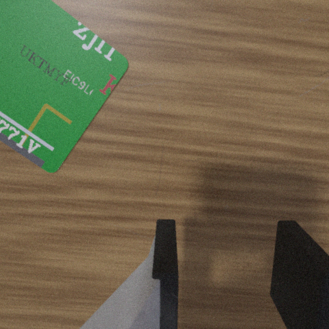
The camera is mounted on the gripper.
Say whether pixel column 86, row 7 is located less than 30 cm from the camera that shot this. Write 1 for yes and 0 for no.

1

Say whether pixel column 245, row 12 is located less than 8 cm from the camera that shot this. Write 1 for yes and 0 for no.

0

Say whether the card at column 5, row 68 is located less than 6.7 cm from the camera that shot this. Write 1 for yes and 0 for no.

0

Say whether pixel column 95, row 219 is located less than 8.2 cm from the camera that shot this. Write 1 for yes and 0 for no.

0

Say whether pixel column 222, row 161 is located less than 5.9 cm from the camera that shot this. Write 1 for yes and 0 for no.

0

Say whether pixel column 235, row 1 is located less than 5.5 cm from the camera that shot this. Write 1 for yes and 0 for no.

0

